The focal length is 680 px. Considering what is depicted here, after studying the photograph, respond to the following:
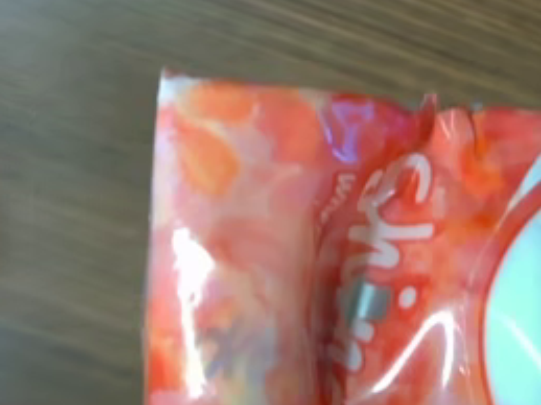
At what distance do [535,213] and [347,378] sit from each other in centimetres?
2.7

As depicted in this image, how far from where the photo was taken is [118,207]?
195 mm

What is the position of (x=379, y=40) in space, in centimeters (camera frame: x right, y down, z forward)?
(2.9, -4.2, 17.2)

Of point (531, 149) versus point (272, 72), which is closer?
point (531, 149)

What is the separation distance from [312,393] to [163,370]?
15mm

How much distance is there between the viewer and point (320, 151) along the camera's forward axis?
0.072m

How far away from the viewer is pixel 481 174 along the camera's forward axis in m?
0.069

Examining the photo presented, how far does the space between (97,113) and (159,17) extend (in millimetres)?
31

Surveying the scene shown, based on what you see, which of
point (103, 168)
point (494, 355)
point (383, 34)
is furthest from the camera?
point (103, 168)

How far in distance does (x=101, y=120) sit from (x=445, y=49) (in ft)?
0.307

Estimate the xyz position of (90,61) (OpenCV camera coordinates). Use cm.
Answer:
(-4.6, -3.7, 18.7)

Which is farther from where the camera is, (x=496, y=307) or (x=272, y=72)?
(x=272, y=72)

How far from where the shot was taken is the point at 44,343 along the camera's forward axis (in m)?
0.209

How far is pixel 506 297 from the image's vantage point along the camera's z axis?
66mm

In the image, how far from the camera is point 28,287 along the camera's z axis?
0.206 m

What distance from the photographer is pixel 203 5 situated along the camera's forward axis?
0.586ft

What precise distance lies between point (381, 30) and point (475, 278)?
4.58 inches

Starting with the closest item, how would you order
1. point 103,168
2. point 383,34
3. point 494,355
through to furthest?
point 494,355 → point 383,34 → point 103,168

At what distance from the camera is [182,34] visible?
0.595 feet

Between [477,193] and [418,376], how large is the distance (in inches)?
0.80

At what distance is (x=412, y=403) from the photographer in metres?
0.071

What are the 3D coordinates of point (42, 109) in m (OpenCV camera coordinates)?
(-0.059, -0.025, 0.193)
